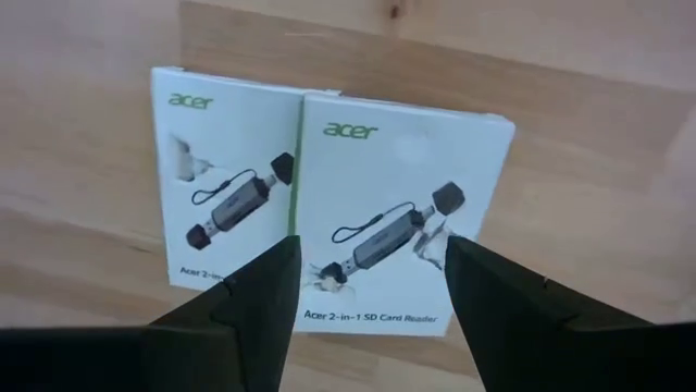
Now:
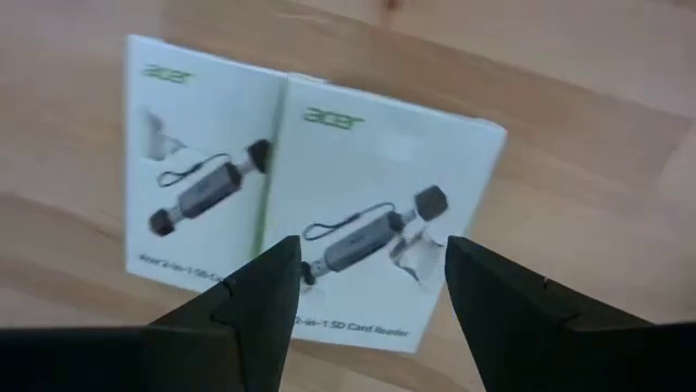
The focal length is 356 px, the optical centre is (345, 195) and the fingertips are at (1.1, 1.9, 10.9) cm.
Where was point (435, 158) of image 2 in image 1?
[449, 157]
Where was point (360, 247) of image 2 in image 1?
[385, 245]
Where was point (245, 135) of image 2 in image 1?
[268, 151]
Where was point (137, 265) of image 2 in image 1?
[179, 277]
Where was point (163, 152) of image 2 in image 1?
[193, 173]
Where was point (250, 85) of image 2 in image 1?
[268, 105]
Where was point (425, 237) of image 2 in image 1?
[446, 230]
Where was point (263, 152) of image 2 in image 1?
[286, 165]
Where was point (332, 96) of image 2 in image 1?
[347, 109]
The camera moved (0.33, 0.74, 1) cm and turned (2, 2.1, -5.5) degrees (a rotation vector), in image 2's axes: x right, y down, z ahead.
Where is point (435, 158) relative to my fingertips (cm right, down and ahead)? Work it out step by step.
Same point in image 1: (449, 157)
Lens distortion: small
With the camera's turn undone = (449, 157) rotated by (-2, -2.1, 5.5) degrees = (437, 179)
Shift in y = 179 - 158 = 21 px
Pixels from centre = 179 - 195 = -16 px
Depth = (focal length · move down - pixels from centre · move ahead) / shift = (356 · 0.74 - (-16) · 1) / 21 = (263.44 - (-16)) / 21 = 279.44 / 21 = 13.3 cm
Right of the camera = (x - centre x) · depth / focal length = (435 - 345) · 13.3 / 356 = 3.4 cm
Down from the camera = (y - centre y) · depth / focal length = (158 - 195) · 13.3 / 356 = -1.4 cm
Offset = (right, down, depth) - fingertips = (3.4, -1.4, 13.3) - (1.1, 1.9, 10.9) = (2.3, -3.3, 2.4) cm
Between the fingers? no
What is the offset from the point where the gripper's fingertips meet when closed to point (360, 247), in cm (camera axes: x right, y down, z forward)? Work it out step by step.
Same point in image 1: (385, 245)
Lens distortion: small
With the camera's turn undone = (385, 245) rotated by (-2, -2.1, 5.5) degrees = (366, 261)
Shift in y = 261 - 247 = 14 px
Pixels from centre = 261 - 195 = 66 px
Depth = (focal length · move down - pixels from centre · move ahead) / shift = (356 · 0.74 - 66 · 1) / 14 = (263.44 - 66) / 14 = 197.44 / 14 = 14.1 cm
Right of the camera = (x - centre x) · depth / focal length = (360 - 345) · 14.1 / 356 = 0.6 cm
Down from the camera = (y - centre y) · depth / focal length = (247 - 195) · 14.1 / 356 = 2.1 cm
Offset = (right, down, depth) - fingertips = (0.6, 2.1, 14.1) - (1.1, 1.9, 10.9) = (-0.5, 0.2, 3.2) cm
Between the fingers? no
